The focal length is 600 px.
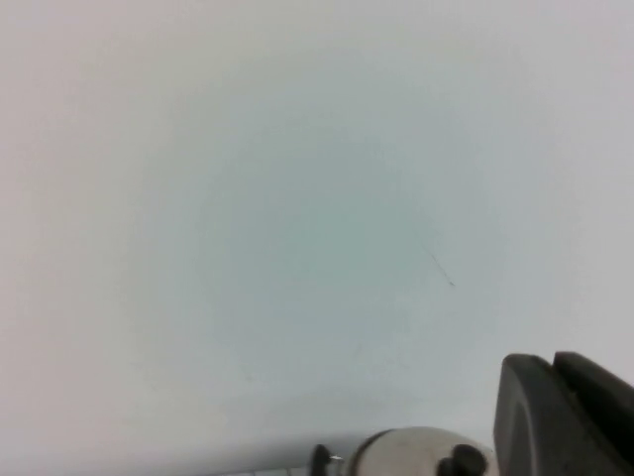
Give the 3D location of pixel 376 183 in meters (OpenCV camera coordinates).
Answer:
(0.073, -0.071, 0.683)

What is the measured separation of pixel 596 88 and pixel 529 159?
108 millimetres

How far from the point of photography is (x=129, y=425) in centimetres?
73.4

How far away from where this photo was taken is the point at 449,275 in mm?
756

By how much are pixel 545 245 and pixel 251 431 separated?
17.72 inches

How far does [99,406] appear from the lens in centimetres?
71.4

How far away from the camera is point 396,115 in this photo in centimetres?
65.6

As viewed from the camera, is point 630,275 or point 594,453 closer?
point 594,453

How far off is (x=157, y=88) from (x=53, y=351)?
316mm

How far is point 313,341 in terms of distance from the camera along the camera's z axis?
750 mm

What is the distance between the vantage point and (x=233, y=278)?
68.9 cm

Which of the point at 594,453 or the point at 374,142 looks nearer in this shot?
the point at 594,453

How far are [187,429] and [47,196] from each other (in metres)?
0.337

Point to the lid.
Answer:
(411, 451)

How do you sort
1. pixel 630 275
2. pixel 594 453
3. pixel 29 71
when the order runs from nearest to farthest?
pixel 594 453, pixel 29 71, pixel 630 275

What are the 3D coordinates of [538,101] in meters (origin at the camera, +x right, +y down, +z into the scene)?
(0.256, -0.165, 0.687)

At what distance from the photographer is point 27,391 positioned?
2.239 ft

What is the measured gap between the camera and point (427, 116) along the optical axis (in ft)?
2.177
